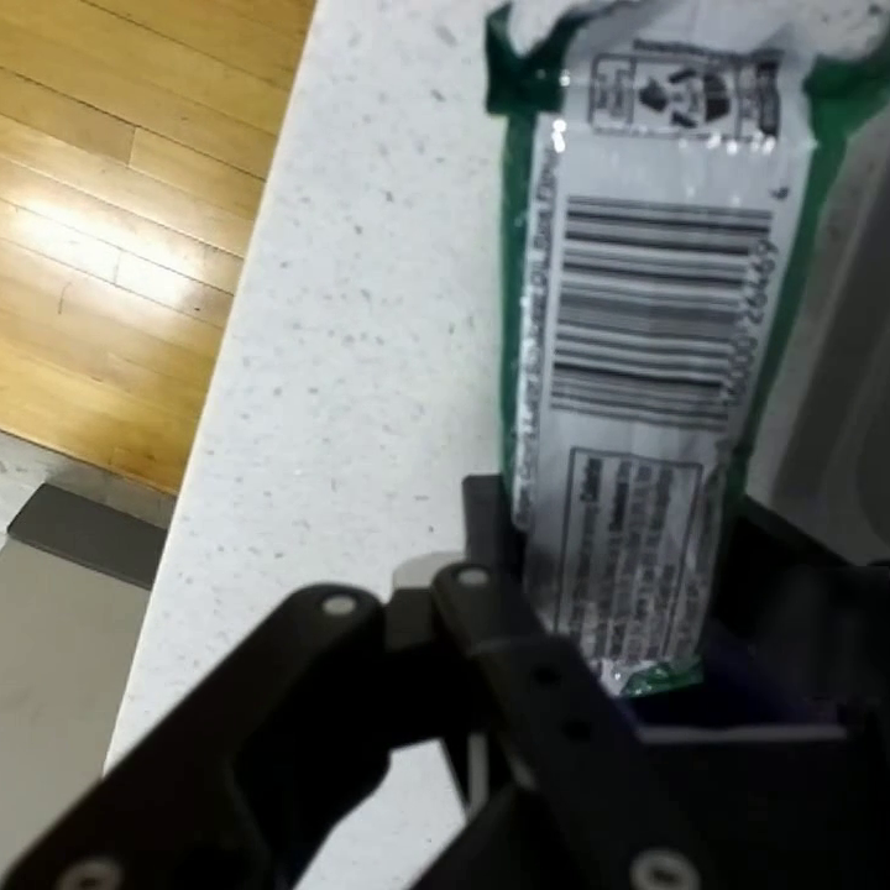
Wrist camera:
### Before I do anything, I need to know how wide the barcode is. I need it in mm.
25 millimeters

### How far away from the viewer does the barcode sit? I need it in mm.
120 millimeters

